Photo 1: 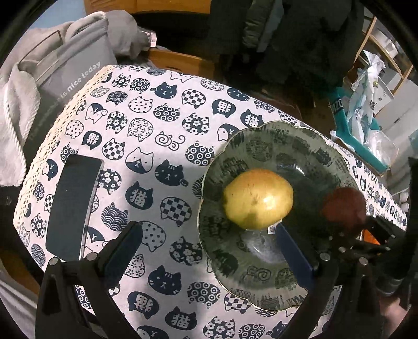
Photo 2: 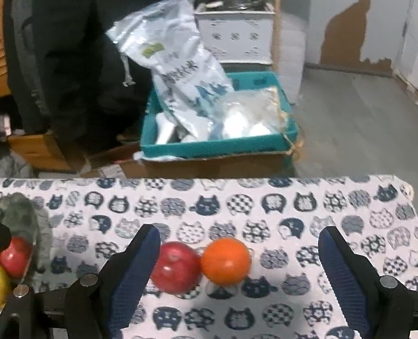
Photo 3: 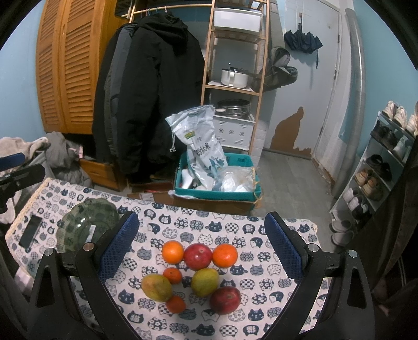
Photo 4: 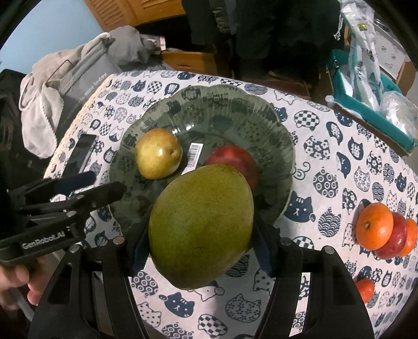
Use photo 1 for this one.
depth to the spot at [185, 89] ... 24.4 cm
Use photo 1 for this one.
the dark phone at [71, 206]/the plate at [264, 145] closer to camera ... The dark phone
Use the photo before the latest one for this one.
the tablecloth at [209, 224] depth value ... 46.4 cm
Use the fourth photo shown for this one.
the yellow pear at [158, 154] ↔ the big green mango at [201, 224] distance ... 13.6 cm
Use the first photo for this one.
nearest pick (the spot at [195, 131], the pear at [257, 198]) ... The pear at [257, 198]
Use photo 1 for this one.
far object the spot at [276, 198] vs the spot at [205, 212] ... The spot at [205, 212]
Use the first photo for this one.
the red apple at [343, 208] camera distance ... 12.5 cm
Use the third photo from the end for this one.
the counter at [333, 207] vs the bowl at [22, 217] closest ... The counter
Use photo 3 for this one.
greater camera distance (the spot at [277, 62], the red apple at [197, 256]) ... The spot at [277, 62]
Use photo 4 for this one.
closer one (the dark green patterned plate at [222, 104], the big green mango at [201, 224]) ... The big green mango
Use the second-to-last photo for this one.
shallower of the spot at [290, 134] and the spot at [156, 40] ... The spot at [156, 40]
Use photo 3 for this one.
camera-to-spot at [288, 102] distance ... 136.7 cm
